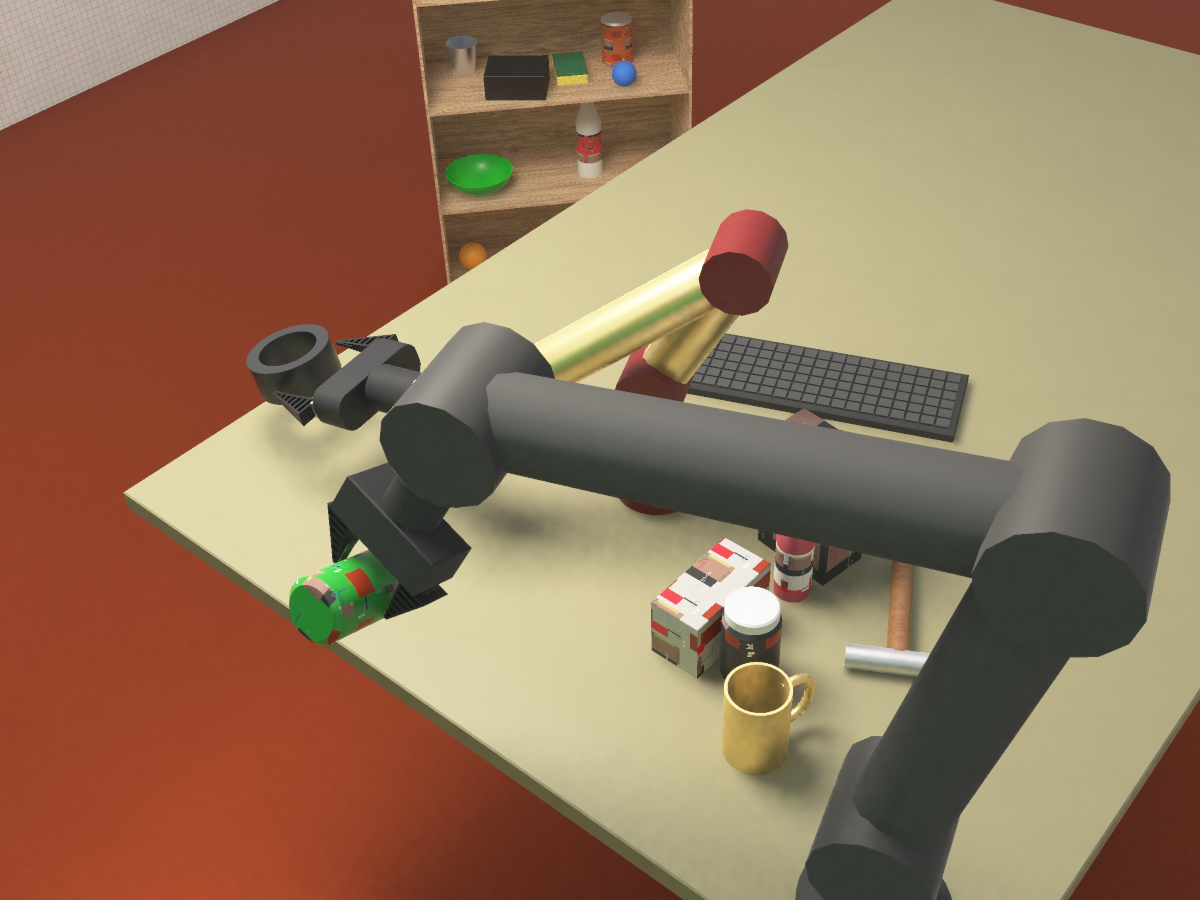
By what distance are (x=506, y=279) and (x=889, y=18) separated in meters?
1.105

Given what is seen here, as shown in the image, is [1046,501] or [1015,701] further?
[1015,701]

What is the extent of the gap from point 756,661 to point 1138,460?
24.19 inches

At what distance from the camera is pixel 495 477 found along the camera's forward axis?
1121 mm

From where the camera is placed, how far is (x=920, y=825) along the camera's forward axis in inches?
43.56

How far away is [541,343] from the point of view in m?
1.555

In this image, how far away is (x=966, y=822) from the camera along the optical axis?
136.1cm

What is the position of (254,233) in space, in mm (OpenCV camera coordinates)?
(-925, -580, 3796)

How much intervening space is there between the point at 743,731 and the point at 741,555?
0.749 ft

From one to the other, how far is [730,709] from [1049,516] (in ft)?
1.861

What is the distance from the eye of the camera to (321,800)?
2.410 meters

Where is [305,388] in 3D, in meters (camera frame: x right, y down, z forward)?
(-0.364, -0.076, 1.754)

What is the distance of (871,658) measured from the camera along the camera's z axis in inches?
58.65

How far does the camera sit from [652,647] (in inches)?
60.40

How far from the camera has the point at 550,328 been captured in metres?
1.997

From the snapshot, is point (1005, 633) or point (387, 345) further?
point (387, 345)

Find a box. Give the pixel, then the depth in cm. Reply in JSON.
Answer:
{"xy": [702, 605], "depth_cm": 148.2}

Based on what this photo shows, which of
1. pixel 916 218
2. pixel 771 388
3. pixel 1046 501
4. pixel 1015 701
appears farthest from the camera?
pixel 916 218
